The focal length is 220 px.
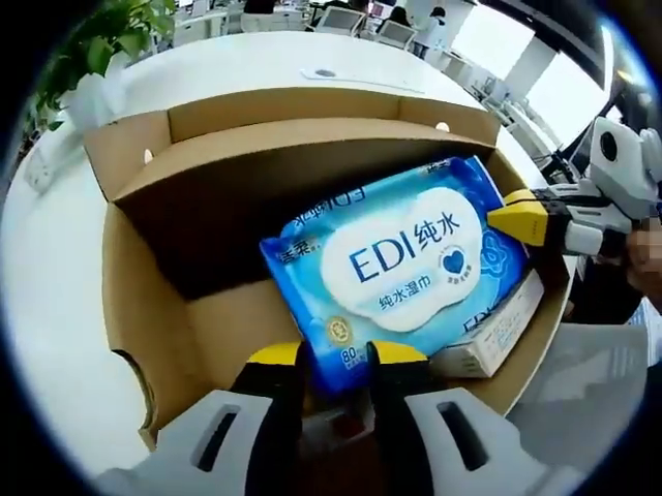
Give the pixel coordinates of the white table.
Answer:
[52,269]

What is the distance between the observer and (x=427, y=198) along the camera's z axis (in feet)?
0.425

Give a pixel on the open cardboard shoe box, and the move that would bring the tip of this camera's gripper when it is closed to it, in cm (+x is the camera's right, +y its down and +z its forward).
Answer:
(155, 310), offset (-8.2, -2.1, -5.3)

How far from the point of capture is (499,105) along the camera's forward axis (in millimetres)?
2342

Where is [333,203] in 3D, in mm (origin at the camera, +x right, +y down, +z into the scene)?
(-3, -24, 121)

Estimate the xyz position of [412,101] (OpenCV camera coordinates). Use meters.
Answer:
(0.100, -0.195, 0.238)

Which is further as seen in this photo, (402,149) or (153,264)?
(402,149)

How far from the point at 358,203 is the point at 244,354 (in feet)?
0.391

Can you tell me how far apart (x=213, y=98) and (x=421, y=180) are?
0.668ft

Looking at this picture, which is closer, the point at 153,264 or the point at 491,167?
the point at 153,264

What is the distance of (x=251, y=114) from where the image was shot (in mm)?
181

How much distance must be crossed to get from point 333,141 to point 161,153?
0.142 metres

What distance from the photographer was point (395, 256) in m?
0.119

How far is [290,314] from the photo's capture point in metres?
0.139

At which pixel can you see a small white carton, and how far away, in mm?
[497, 331], 100 mm

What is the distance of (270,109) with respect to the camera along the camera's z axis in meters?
0.187

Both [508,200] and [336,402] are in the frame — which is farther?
[508,200]

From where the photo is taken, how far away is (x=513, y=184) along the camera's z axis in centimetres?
15.3

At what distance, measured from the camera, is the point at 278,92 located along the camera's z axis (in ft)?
0.590

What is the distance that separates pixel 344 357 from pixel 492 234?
130mm
